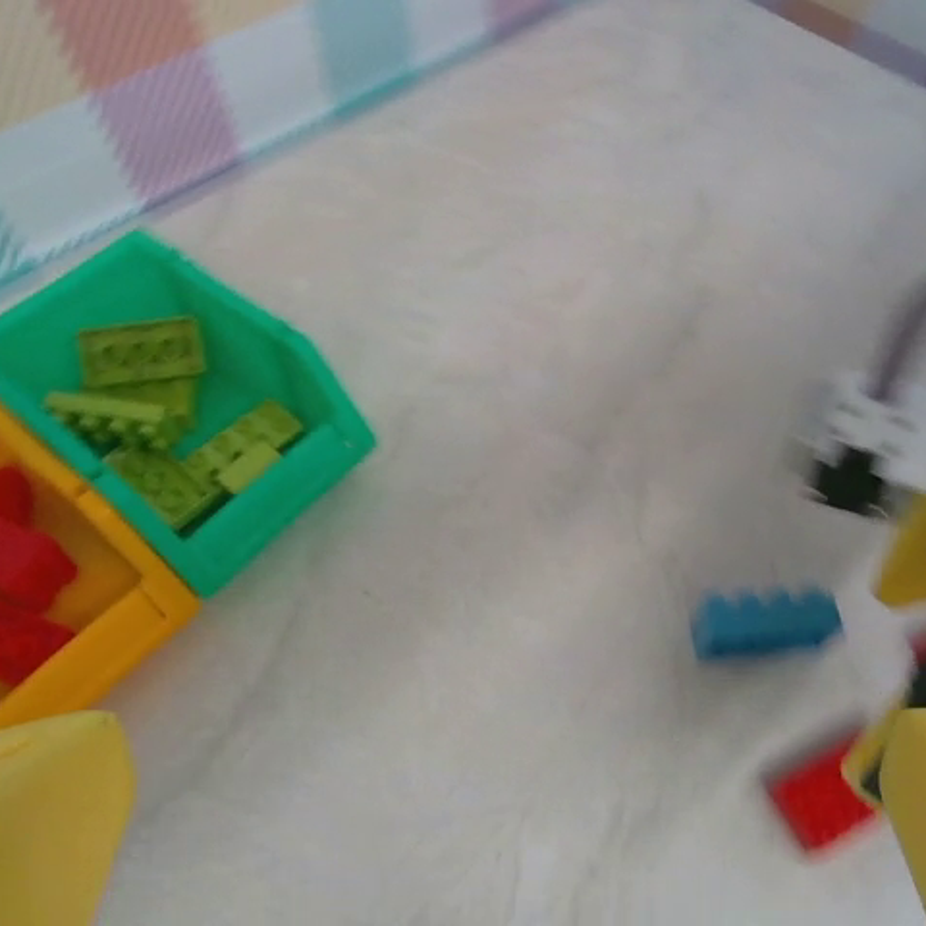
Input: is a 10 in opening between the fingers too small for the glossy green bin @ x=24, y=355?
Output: no
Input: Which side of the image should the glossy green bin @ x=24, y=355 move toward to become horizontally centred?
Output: right
